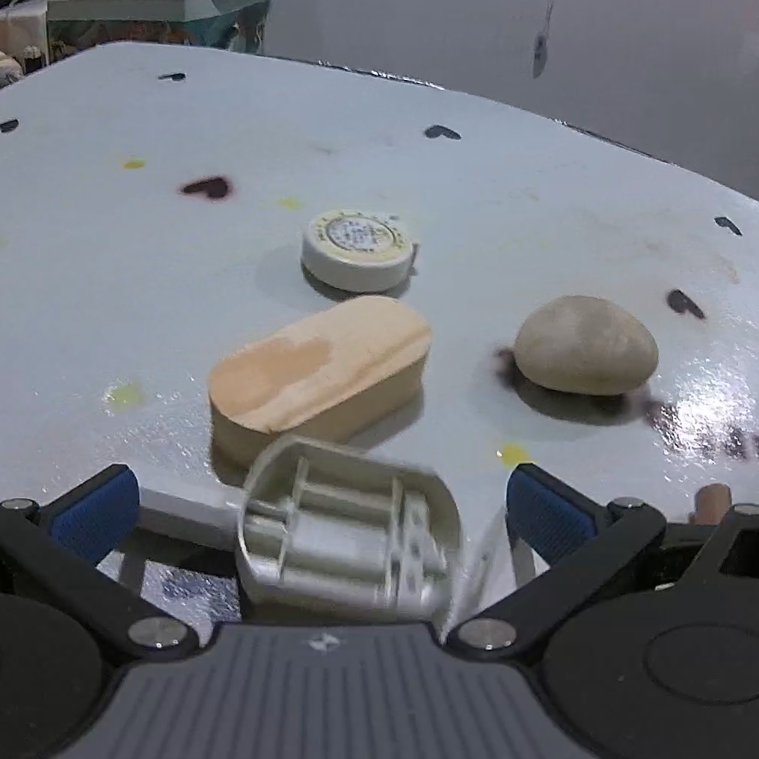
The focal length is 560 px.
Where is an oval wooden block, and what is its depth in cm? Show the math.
Pixel: (325, 376)
Endpoints: (213, 429), (431, 332)
Span in the image = sqrt((431 - 213)^2 + (429 - 332)^2) = 239 px
Real span: about 8.7 cm
Distance from the camera = focal length * real span / span in the image = 560 * 8.7 / 239 = 20.4 cm
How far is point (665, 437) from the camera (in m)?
0.210
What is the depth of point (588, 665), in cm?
5.0
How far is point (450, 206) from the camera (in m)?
0.327
